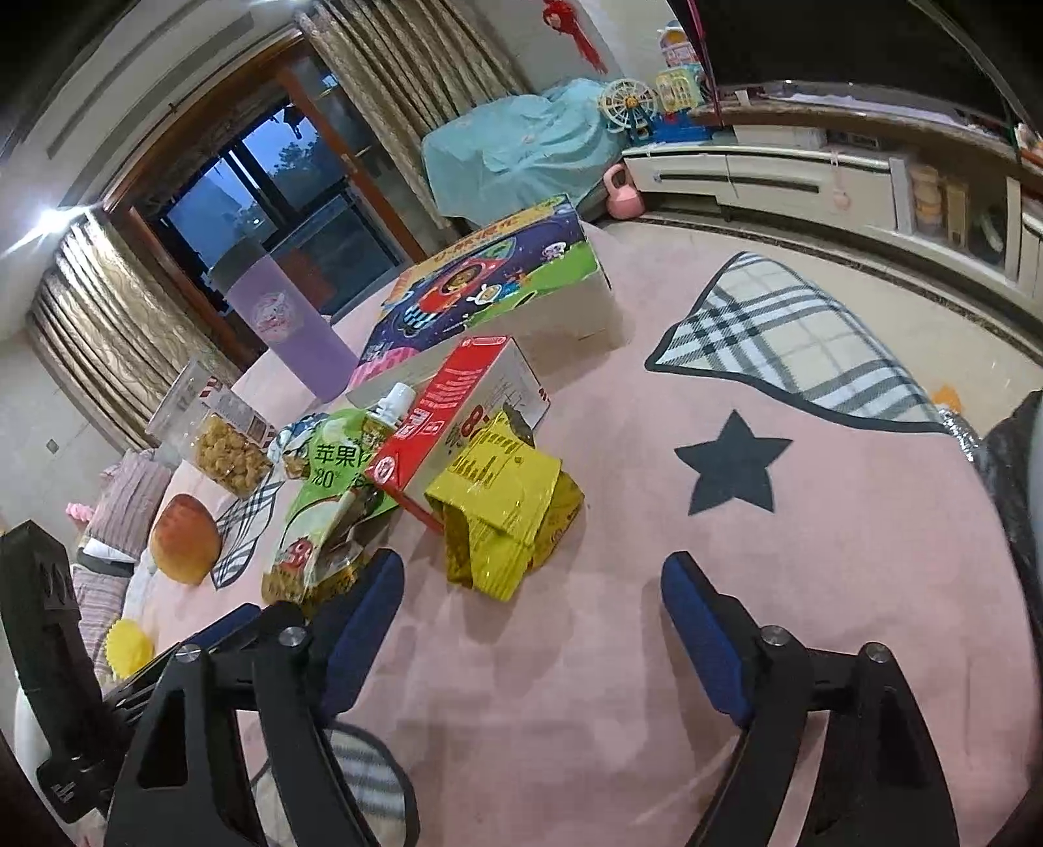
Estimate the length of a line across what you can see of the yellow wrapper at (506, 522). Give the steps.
Physical size ~ 4.9 cm
Edges: (448, 467), (546, 560)
Size in the image = sqrt((546 - 448)**2 + (560 - 467)**2) = 135 px
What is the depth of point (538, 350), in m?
0.210
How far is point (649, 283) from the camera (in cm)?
23.2
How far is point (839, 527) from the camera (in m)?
0.097
